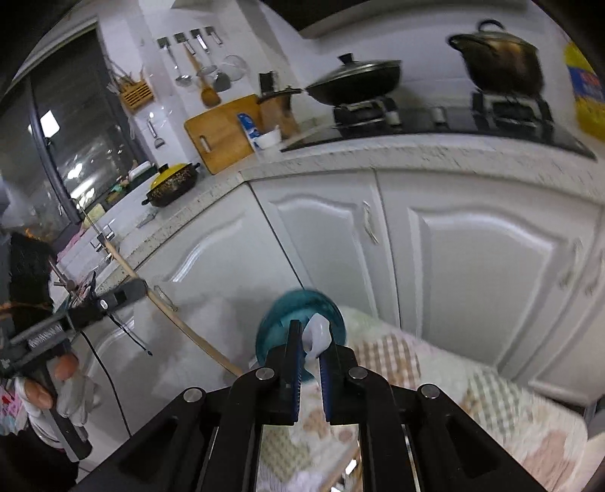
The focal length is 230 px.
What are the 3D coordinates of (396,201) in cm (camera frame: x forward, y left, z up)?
(41.8, -17.8, 13.0)

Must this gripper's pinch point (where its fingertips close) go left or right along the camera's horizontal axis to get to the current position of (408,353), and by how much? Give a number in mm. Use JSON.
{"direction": "right", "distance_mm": 162}

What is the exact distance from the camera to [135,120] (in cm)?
73.2

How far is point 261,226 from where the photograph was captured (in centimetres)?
79.2

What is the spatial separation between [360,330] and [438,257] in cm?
22.8

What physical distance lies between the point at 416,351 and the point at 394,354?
0.036 metres

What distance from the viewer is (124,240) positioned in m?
0.740

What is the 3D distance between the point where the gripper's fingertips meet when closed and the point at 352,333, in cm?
29.3

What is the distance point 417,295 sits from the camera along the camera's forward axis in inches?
21.78

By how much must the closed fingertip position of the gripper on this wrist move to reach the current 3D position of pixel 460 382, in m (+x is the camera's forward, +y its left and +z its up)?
(0.122, -0.222, -0.126)

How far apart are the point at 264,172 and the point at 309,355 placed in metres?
0.573

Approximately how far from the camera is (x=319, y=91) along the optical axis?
52.3cm

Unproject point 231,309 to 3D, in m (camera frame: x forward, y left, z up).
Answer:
(0.780, 0.256, -0.142)

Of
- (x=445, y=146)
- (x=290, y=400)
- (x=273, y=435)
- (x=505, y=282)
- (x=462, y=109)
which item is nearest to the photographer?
(x=290, y=400)

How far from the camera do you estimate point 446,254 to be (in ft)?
1.353

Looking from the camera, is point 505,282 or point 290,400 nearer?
point 290,400

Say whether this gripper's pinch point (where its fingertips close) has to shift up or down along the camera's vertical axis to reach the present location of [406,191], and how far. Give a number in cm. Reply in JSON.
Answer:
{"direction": "up", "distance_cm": 17.9}

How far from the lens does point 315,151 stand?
0.448 meters

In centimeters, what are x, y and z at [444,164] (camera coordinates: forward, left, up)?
(27.7, -20.8, 15.6)

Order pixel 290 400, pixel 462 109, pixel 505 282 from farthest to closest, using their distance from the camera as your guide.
pixel 462 109 → pixel 505 282 → pixel 290 400

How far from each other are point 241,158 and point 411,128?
779mm

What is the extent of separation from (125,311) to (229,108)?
0.904 meters

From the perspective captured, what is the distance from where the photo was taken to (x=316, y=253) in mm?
749

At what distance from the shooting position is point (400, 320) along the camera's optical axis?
26.57 inches

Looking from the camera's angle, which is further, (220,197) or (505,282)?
(220,197)

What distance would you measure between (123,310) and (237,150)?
2.563ft
